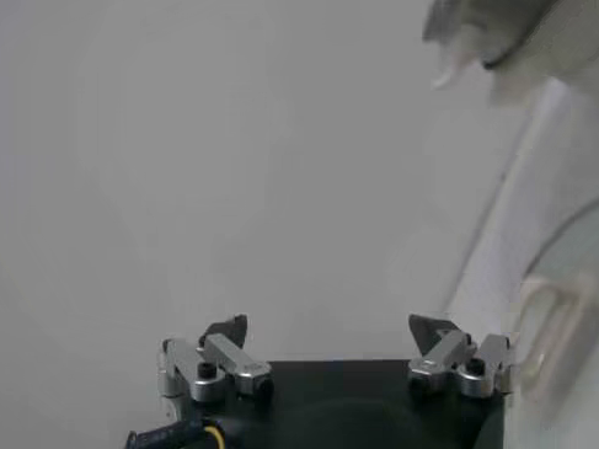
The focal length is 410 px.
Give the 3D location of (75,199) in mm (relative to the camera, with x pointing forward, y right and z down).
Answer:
(733, -403, -44)

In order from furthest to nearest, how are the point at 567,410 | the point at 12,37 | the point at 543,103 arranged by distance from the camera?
1. the point at 12,37
2. the point at 543,103
3. the point at 567,410

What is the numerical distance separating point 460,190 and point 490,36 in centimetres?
36.3

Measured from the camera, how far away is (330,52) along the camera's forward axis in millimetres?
660

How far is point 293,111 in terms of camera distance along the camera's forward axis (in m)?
0.678

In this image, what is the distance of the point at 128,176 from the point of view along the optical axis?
0.723 metres

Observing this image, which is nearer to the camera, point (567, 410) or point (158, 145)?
point (567, 410)

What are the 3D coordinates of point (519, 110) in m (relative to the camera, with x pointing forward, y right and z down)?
(0.639, 0.354, -0.184)

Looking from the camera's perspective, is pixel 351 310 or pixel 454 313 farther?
pixel 351 310

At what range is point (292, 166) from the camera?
2.271ft

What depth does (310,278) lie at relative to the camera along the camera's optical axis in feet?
2.354

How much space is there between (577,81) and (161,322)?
0.717m

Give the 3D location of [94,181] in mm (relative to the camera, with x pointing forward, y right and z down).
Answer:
(727, -367, -77)

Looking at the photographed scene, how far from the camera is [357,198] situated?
2.261 ft

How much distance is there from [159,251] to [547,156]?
25.12 inches

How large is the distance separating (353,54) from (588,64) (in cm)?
39.4

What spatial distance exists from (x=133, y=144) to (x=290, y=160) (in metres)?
0.280

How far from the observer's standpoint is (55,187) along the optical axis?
73.0 centimetres

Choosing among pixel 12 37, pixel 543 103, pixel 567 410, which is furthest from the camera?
pixel 12 37

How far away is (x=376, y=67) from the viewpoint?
2.149 feet

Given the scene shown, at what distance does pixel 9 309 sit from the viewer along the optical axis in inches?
30.15

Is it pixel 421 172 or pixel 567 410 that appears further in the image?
pixel 421 172

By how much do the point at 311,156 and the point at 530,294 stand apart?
43.3cm
